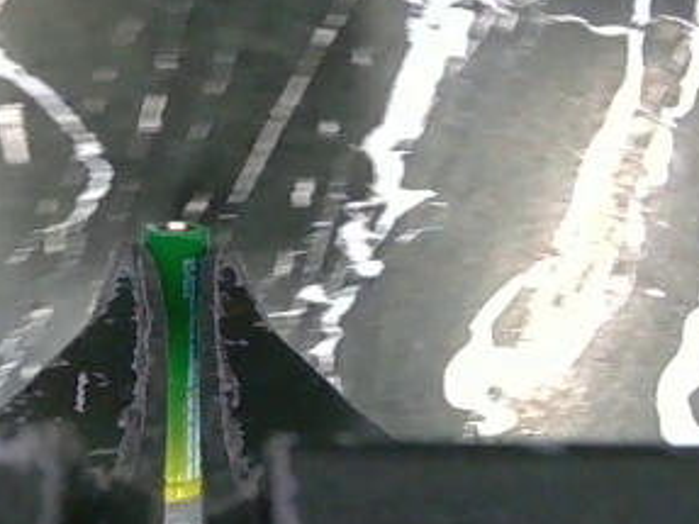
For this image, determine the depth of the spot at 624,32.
6.6 inches

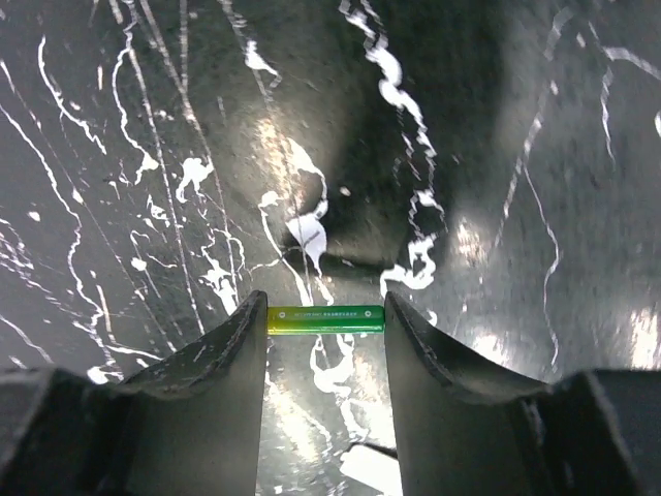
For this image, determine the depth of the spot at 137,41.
5.1 inches

